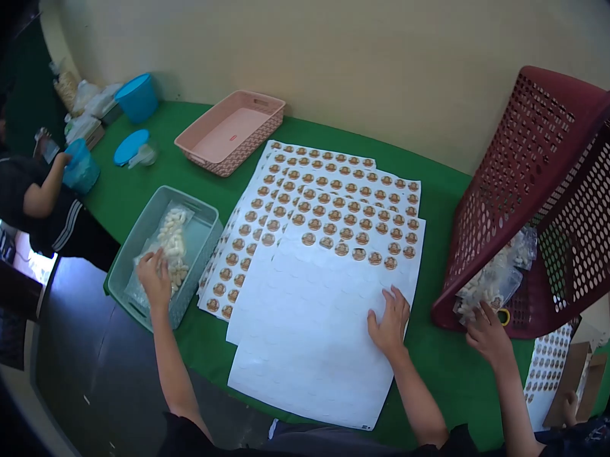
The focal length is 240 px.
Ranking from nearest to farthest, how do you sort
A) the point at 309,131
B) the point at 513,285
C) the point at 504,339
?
the point at 504,339, the point at 513,285, the point at 309,131

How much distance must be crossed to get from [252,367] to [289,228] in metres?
0.328

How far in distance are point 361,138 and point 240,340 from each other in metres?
0.666

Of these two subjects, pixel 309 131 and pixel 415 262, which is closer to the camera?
pixel 415 262

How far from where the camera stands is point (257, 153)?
64.9cm

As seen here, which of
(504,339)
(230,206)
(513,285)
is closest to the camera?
(504,339)

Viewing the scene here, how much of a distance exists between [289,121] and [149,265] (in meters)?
0.609

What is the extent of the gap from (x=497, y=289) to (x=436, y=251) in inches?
7.03

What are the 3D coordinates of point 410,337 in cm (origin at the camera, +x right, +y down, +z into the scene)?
(21.4, 22.9, 41.4)

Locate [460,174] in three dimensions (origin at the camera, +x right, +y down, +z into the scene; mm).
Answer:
(492, -171, 612)

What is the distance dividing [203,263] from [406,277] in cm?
46.2

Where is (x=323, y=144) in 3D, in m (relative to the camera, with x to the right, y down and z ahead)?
(0.059, -0.271, 0.724)

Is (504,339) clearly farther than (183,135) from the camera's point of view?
No

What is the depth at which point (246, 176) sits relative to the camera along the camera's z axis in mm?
620

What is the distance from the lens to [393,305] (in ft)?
1.349

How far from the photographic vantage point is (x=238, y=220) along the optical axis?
1.848 ft

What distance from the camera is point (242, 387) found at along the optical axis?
39.5cm

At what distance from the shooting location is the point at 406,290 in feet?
1.531

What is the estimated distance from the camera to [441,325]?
397 millimetres

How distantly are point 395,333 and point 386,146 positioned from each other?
1.794 feet

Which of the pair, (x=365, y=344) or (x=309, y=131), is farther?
(x=309, y=131)

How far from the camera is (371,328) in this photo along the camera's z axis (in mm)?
403

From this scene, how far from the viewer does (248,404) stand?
38.1 cm
